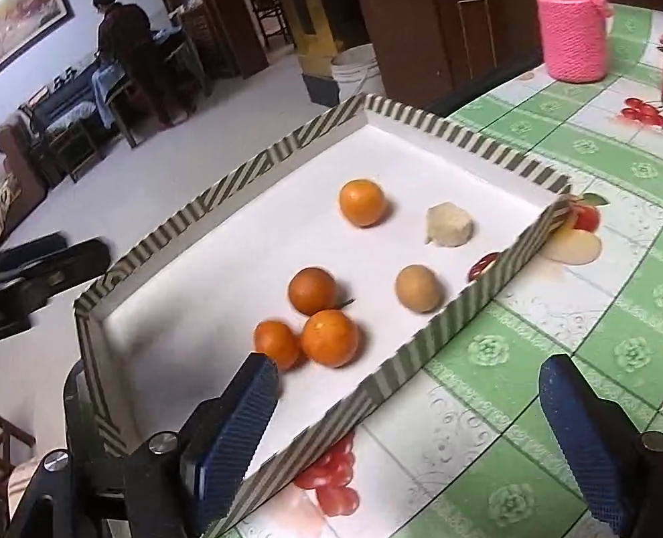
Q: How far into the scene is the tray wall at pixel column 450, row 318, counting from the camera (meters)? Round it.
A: 0.21m.
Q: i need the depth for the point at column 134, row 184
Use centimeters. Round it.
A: 266cm.
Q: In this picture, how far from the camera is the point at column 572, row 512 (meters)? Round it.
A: 0.14m.
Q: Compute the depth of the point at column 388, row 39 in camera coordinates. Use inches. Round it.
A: 58in.
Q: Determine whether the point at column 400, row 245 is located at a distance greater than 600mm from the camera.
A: No.
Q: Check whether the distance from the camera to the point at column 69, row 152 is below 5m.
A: Yes.
